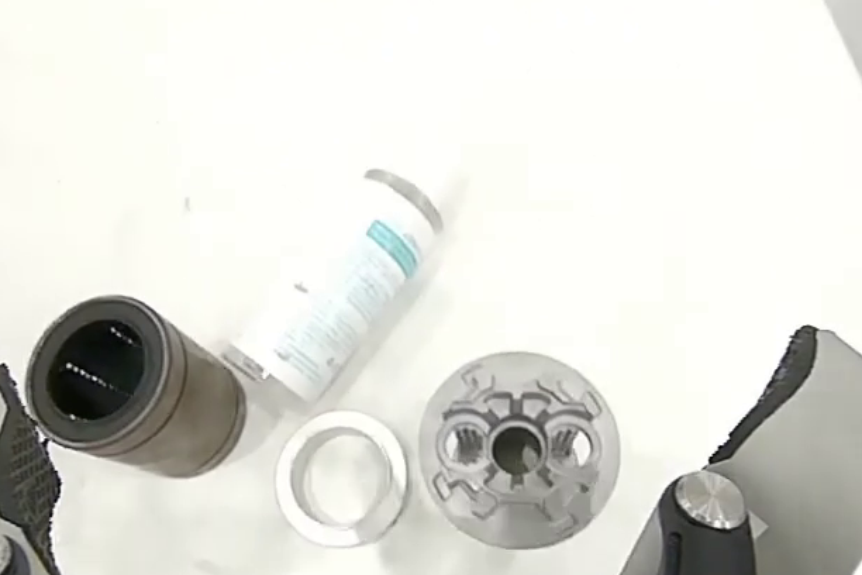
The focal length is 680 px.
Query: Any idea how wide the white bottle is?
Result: 3.4 centimetres
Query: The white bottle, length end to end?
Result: 9.1 centimetres
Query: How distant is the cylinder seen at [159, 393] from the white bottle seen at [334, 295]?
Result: 6.9 centimetres
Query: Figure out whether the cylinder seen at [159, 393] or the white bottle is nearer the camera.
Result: the cylinder
